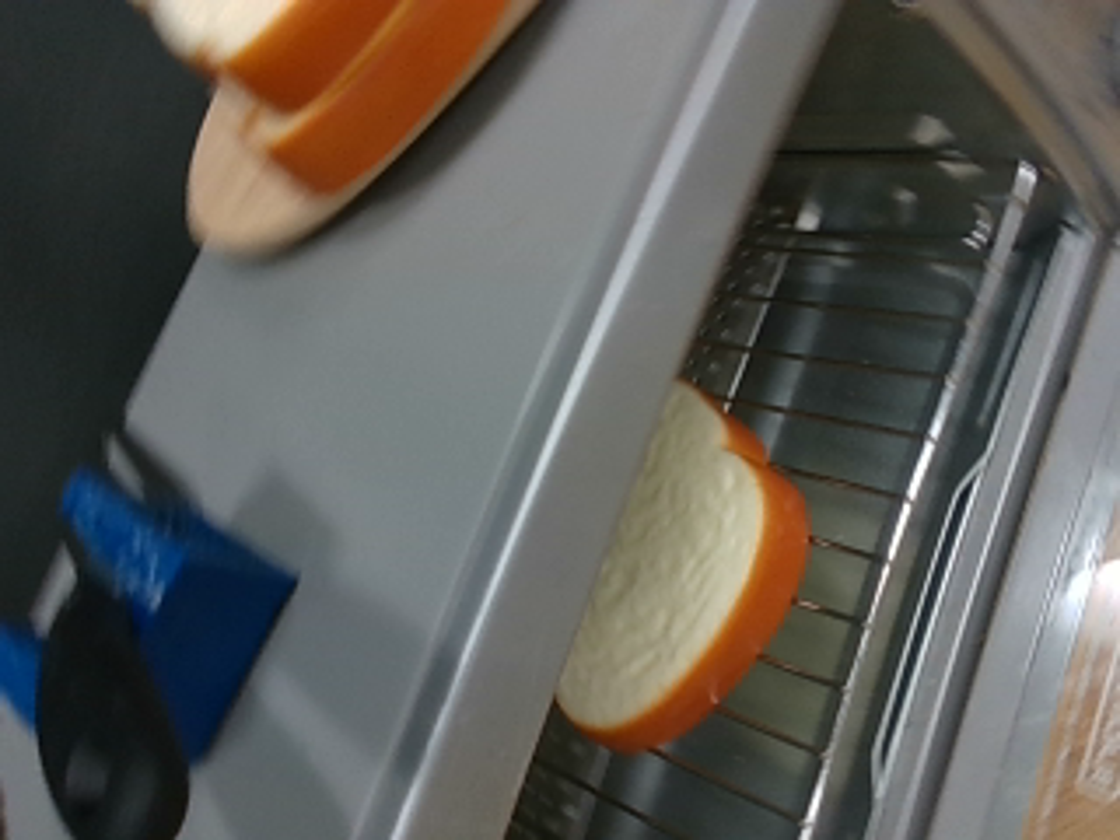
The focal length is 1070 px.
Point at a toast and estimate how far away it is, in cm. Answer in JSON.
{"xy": [691, 561], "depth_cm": 30.3}
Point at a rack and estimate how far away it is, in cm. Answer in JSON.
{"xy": [883, 421], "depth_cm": 38.3}
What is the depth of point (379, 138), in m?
0.269
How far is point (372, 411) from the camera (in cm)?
26.7
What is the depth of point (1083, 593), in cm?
32.4
